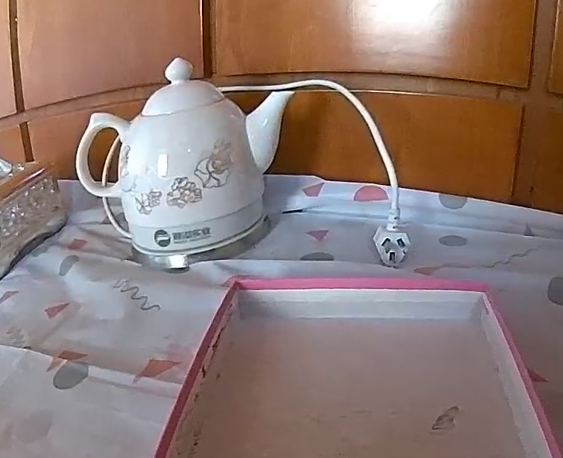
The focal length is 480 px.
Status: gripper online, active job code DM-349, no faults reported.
The spot at x=506, y=281 is how far from the camera? I need it in cm.
Approximately 36.2 cm.
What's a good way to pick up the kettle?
Grip the handle and keep it upright.
The spot at x=440, y=165 and the spot at x=43, y=70: which of them is farther from the lens?
The spot at x=43, y=70, I'd say.
What is the depth value of the spot at x=83, y=340? I need it in cm.
It's roughly 35.4 cm from the lens.
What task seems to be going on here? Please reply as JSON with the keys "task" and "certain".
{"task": "unclear; possibly moving the kettle or using the open box", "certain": false}
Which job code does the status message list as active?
DM-349
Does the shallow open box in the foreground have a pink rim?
Yes, it does.
Estimate depth: the white floral kettle located at x=188, y=184. I need it in cm.
I'd say 42.9 cm.
